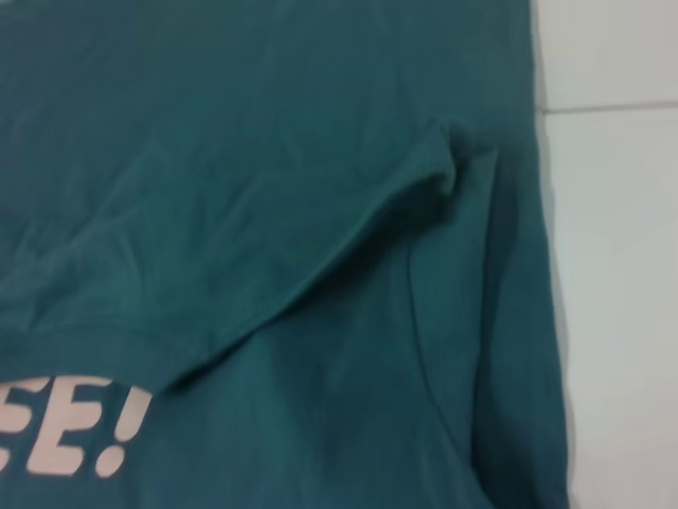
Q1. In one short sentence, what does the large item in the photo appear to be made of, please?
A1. It appears to be made of soft woven or knitted fabric.

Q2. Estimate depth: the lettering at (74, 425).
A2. The distance between the lens and the lettering at (74, 425) is 0.288m.

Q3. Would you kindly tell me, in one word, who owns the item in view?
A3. Unknown

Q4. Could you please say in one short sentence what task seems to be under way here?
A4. Something, perhaps a garment, seems to be being folded or spread out on a flat surface.

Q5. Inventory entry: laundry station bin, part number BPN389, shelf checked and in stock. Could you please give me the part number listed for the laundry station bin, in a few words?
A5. Part number BPN389

